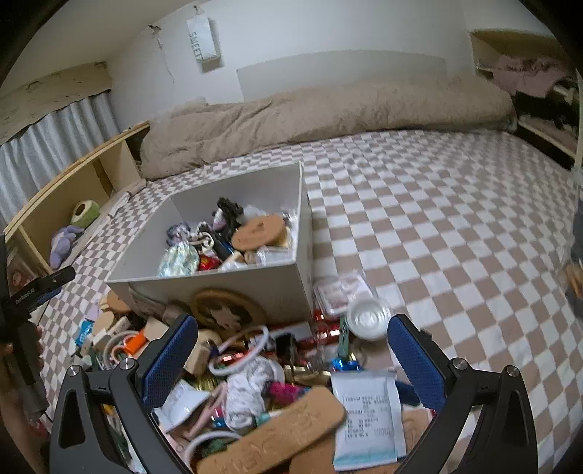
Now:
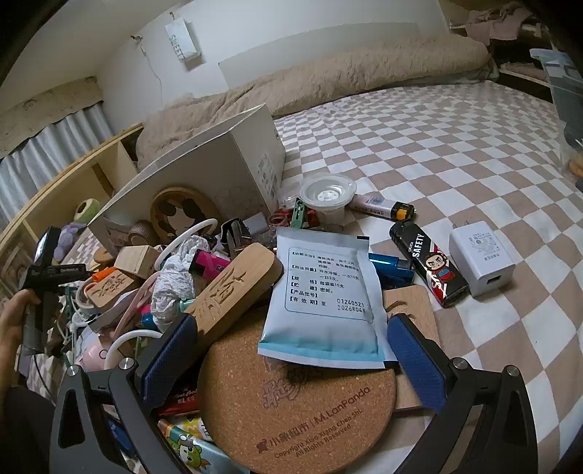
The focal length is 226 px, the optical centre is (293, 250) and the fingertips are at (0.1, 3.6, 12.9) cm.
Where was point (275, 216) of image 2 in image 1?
[319, 326]
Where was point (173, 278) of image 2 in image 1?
[248, 400]
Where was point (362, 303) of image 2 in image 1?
[388, 427]
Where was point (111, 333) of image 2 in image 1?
[185, 433]
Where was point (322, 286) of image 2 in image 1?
[366, 423]
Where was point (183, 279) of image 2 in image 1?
[256, 401]
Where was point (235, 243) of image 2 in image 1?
[292, 361]
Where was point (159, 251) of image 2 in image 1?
[209, 349]
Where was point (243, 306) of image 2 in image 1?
[320, 435]
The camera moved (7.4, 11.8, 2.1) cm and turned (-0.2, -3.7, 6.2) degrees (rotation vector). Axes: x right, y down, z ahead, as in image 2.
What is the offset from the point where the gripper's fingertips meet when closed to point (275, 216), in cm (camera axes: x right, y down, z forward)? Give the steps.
Match in image 1: (319, 326)
Lens distortion: small
Without the rotation = (319, 326) rotated by (0.2, 3.7, -6.2) degrees = (342, 322)
Disparity in y = 322 − 216 = 106 px
Pixels from centre = 322 − 250 = 72 px
Depth = (focal length × move down − pixels from centre × move ahead) ÷ disparity = (226 × 11.8 − 72 × 2.1) ÷ 106 = (2666.8 − 151.2) ÷ 106 = 2515.6 ÷ 106 = 23.7 cm
Right of the camera = (x − centre x) × depth ÷ focal length = (275 − 293) × 23.7 ÷ 226 = -1.9 cm
Down from the camera = (y − centre y) × depth ÷ focal length = (216 − 250) × 23.7 ÷ 226 = -3.6 cm
From the fingertips = (right, down, depth) − fingertips = (-1.9, -3.6, 23.7) − (0.1, 3.6, 12.9) = (-2.0, -7.2, 10.8) cm
Is that point where the fingertips would close? no
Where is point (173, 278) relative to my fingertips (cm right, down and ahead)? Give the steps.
Match in image 1: (248, 400)
Lens distortion: too large to triangulate
Estimated depth ≈ 14.9 cm
Right of the camera ≈ -8.9 cm
Down from the camera ≈ 2.0 cm
From the fingertips = (right, down, depth) − fingertips = (-8.9, 2.0, 14.9) − (0.1, 3.6, 12.9) = (-9.0, -1.6, 2.0) cm
Is that point where the fingertips would close? no
